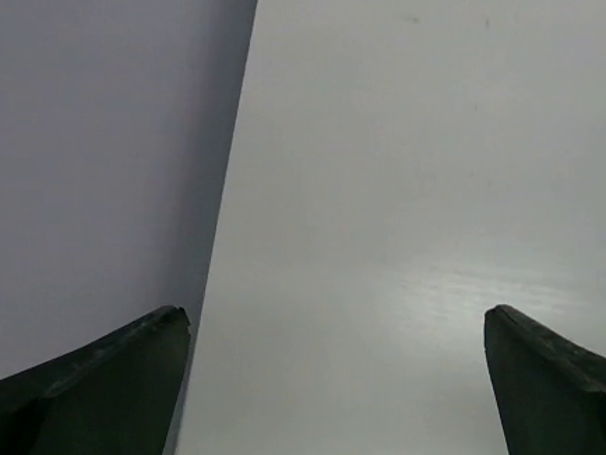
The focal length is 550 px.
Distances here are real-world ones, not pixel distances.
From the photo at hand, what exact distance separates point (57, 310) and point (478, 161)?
275 mm

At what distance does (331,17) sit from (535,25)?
0.149 metres

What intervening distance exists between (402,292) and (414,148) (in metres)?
0.099

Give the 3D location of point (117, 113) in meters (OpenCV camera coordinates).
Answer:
(-0.114, -0.070, 0.355)

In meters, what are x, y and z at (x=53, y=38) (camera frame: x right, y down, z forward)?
(-0.133, -0.101, 0.311)

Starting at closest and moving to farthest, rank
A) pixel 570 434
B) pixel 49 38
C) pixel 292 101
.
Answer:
pixel 570 434 < pixel 49 38 < pixel 292 101

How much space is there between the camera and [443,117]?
369mm

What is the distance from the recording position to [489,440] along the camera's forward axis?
1.036 ft

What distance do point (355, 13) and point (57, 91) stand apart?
0.216 m

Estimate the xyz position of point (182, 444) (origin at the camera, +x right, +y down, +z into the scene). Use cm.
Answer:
(-8.8, 15.8, 39.9)

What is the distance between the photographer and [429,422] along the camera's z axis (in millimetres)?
332

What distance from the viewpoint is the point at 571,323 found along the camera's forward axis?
310 mm

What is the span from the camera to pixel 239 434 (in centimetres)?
38.2

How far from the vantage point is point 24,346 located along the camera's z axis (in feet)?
1.029

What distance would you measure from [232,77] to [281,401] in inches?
10.02

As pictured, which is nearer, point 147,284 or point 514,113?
point 514,113

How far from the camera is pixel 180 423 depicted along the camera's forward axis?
404 millimetres

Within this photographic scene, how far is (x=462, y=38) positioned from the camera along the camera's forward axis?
0.374m

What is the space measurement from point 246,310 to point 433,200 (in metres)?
0.155

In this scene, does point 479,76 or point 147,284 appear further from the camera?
point 147,284

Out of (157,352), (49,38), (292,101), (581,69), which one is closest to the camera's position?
(157,352)

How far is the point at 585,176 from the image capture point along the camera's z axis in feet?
1.062

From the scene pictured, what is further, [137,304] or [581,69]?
[137,304]
